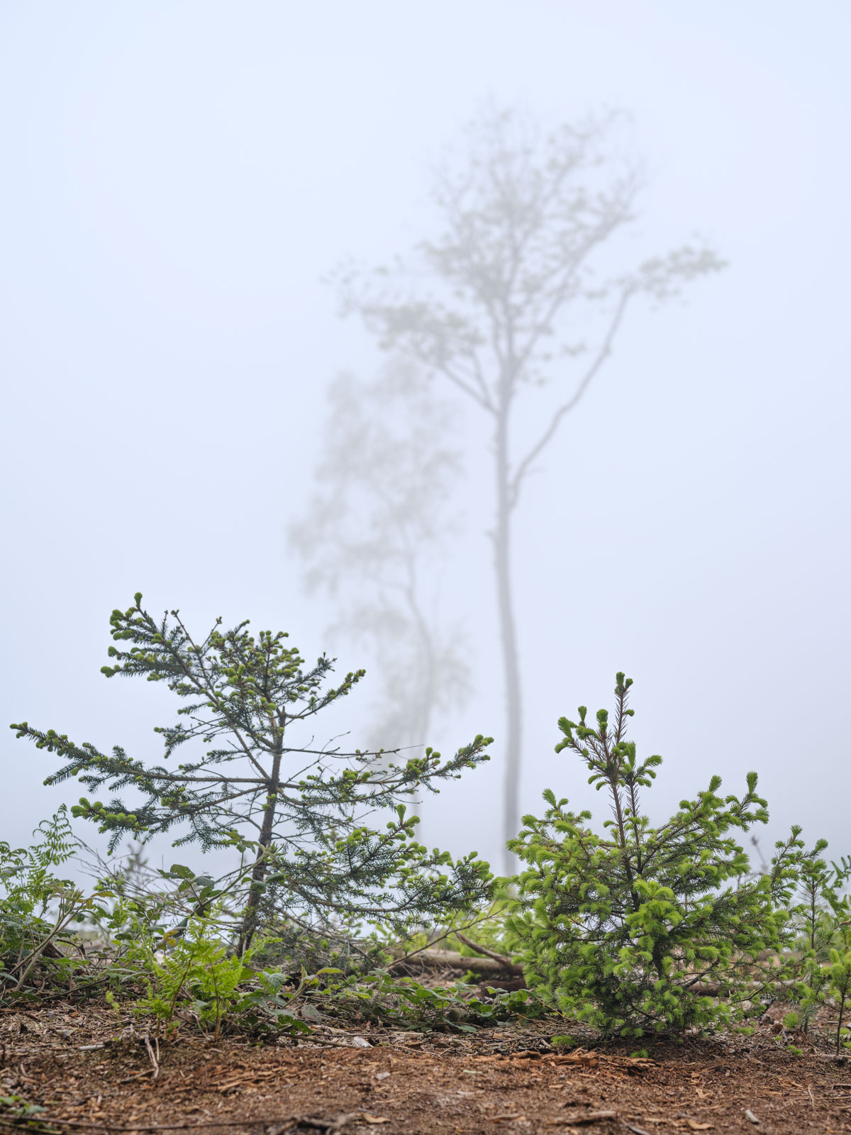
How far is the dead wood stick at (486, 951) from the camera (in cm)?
311.5
